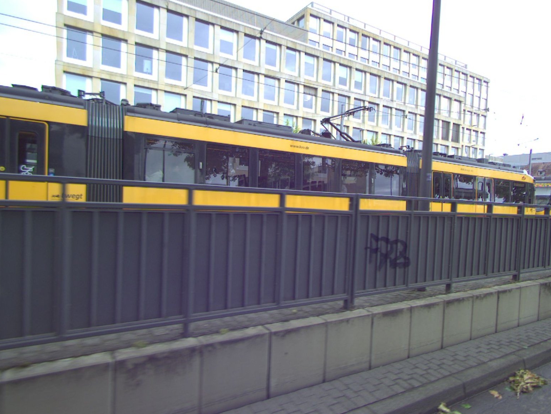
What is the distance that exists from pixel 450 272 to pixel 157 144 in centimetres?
967

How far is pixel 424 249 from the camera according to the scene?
3554 millimetres

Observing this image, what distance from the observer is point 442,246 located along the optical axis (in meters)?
3.69

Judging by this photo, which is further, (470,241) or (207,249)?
(470,241)

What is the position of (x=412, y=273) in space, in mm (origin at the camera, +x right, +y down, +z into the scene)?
(1350, 630, 3469)

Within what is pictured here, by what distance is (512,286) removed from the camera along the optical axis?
4220 millimetres

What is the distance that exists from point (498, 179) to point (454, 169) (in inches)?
272

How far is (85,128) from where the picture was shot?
350 inches

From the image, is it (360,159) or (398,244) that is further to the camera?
(360,159)

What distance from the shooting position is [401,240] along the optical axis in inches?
133

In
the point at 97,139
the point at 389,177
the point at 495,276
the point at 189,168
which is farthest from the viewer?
the point at 389,177

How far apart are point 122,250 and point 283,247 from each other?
1126 mm

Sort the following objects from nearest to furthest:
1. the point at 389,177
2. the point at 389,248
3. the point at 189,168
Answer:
the point at 389,248 → the point at 189,168 → the point at 389,177

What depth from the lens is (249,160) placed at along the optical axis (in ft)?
36.9

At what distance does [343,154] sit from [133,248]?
11899 millimetres

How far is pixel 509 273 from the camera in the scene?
4.47 metres

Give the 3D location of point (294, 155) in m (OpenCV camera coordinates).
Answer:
(0.67, -1.69, 12.18)

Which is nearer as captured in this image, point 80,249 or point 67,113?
point 80,249

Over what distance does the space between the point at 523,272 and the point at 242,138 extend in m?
8.20

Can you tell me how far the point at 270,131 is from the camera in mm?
11763

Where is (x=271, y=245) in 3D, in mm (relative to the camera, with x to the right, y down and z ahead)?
(-26, 269, 2582)

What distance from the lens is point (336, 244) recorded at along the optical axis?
294 centimetres

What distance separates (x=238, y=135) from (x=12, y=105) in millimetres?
5673
